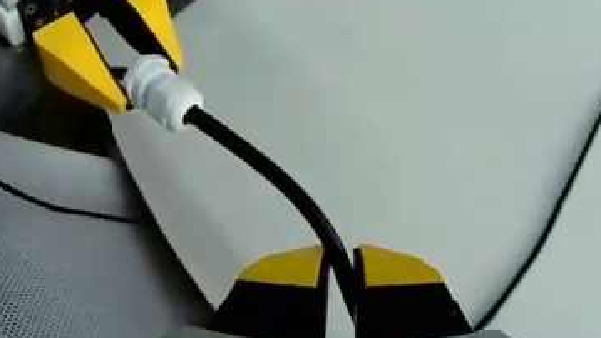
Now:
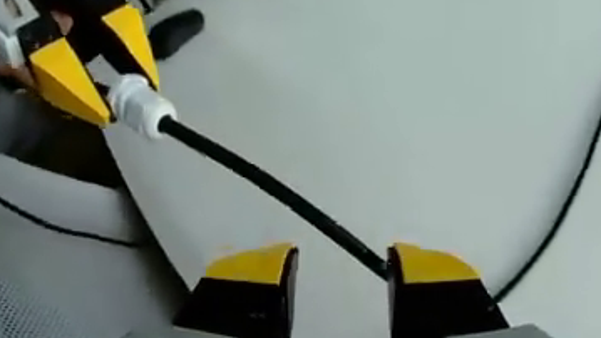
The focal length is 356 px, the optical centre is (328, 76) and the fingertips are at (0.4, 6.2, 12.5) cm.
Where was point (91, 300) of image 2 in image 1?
[86, 282]
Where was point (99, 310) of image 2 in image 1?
[95, 292]
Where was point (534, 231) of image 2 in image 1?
[530, 230]
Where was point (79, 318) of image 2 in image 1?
[75, 302]
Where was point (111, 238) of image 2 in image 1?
[106, 214]
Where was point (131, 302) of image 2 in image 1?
[127, 282]
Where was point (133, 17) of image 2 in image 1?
out of view
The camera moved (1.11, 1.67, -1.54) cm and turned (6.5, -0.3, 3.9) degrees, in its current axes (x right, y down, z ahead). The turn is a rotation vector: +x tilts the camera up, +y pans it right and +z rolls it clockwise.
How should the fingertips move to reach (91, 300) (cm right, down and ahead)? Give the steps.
Match in image 1: (86, 282)
Lens distortion: significant, but it mostly cancels in the depth
Without the rotation = (86, 282) rotated by (-6.5, 0.3, -3.9) degrees = (87, 357)
Parallax in y = 357 − 300 = 57 px
Pixels from centre = 357 − 76 = 281 px
Depth = (focal length × move down − pixels from centre × move ahead) / parallax = (356 × 1.67 − 281 × (-1.54)) / 57 = (594.52 − (-432.74)) / 57 = 1027.26 / 57 = 18.0 cm
Right of the camera ≈ -17.6 cm
Down from the camera ≈ 16.6 cm
Offset = (right, down, depth) − fingertips = (-17.6, 16.6, 18.0) − (0.4, 6.2, 12.5) = (-18.0, 10.4, 5.5) cm
Would the fingertips close on that exact spot? no
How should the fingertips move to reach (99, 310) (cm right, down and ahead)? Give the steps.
Match in image 1: (95, 292)
Lens distortion: significant, but it mostly cancels in the depth
Without the rotation = (95, 292) rotated by (-6.5, 0.3, -3.9) degrees = (96, 368)
Parallax in y = 368 − 310 = 58 px
Pixels from centre = 368 − 76 = 292 px
Depth = (focal length × move down − pixels from centre × move ahead) / parallax = (356 × 1.67 − 292 × (-1.54)) / 58 = (594.52 − (-449.68)) / 58 = 1044.2 / 58 = 18.0 cm
Right of the camera ≈ -17.1 cm
Down from the camera ≈ 17.4 cm
Offset = (right, down, depth) − fingertips = (-17.1, 17.4, 18.0) − (0.4, 6.2, 12.5) = (-17.5, 11.2, 5.5) cm
Would the fingertips close on that exact spot? no
